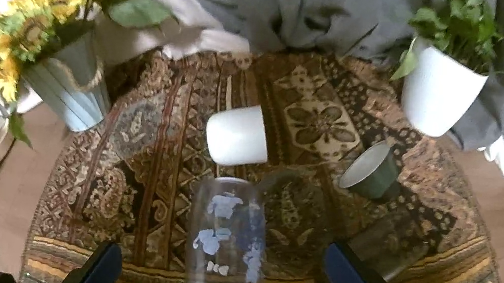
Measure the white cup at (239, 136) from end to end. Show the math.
Physical size ≈ 6.5 cm
Endpoints: (207, 140), (265, 133)
Size in the image = √((265 - 207)² + (140 - 133)²) = 58 px
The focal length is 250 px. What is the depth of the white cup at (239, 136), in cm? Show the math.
Distance from the camera = focal length · physical size / size in the image = 250 · 6.5 / 58 = 28.0 cm
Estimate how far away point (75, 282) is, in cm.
7.2
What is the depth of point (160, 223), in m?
0.273
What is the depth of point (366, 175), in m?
0.225
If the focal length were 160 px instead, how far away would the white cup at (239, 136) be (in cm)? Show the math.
Distance from the camera = focal length · physical size / size in the image = 160 · 6.5 / 58 = 17.9 cm
